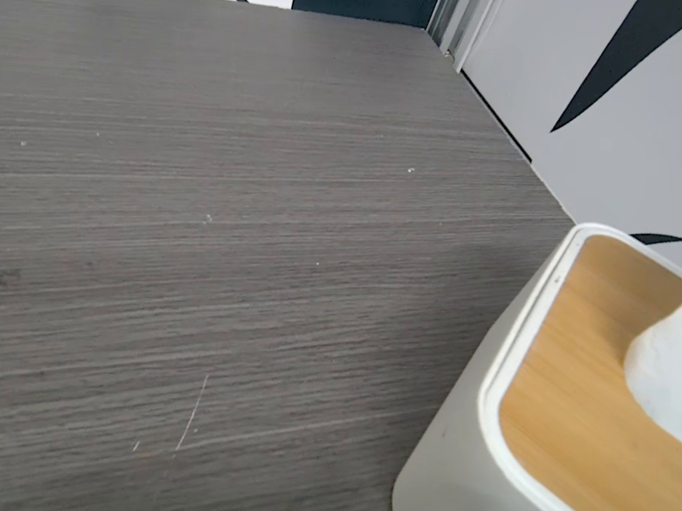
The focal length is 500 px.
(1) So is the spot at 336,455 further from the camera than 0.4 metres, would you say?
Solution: no
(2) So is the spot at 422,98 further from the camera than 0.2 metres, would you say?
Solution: yes
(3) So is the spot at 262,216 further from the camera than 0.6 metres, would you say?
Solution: no
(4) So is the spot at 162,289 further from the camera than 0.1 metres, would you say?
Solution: yes
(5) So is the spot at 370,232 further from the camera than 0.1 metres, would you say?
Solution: yes
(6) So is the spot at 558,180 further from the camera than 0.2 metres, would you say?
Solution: yes
